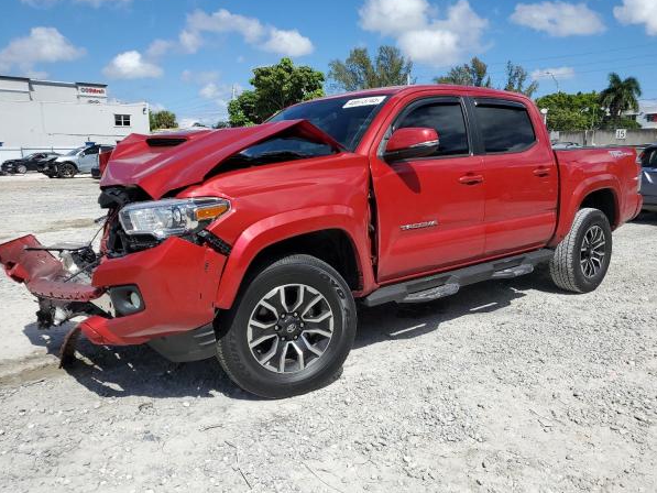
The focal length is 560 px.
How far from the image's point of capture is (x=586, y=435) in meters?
2.94

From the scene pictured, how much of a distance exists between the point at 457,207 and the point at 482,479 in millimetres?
2094

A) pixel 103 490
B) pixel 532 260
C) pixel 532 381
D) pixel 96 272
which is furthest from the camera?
pixel 532 260

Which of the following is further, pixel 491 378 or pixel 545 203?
pixel 545 203

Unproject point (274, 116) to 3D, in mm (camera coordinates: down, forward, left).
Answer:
(-1184, 5056, 490)

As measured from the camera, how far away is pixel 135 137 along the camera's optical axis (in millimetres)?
3856

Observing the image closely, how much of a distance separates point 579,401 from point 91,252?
3.50 metres

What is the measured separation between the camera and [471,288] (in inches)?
230

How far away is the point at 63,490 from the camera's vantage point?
2518 mm

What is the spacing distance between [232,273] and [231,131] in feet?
3.49

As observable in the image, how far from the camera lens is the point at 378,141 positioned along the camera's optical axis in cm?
374

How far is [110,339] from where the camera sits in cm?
295

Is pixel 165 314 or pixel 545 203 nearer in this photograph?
pixel 165 314

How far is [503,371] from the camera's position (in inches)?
147

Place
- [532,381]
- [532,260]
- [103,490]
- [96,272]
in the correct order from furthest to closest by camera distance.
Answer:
1. [532,260]
2. [532,381]
3. [96,272]
4. [103,490]

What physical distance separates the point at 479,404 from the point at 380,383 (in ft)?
2.07

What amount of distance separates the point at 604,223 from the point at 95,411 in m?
4.99

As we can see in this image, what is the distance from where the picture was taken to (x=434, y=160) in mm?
4065

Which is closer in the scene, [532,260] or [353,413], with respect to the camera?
[353,413]

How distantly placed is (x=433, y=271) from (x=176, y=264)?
2057 mm

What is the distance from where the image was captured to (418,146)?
11.6 ft

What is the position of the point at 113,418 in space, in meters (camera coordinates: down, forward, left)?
(0.98, 3.16, 1.22)

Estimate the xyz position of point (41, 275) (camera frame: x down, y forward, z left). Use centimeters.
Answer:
(20, 374, 193)
